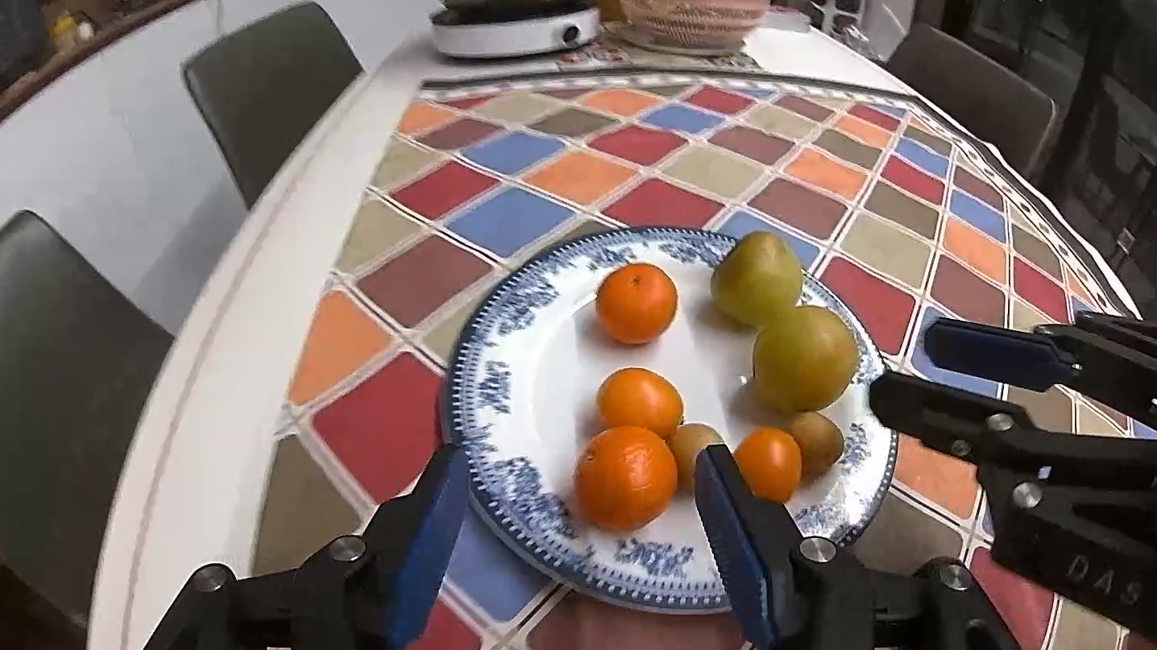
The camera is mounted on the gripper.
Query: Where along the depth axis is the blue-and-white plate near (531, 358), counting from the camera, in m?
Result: 0.240 meters.
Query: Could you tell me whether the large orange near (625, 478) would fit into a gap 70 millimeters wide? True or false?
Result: True.
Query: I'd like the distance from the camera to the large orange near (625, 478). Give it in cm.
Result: 16.6 centimeters.
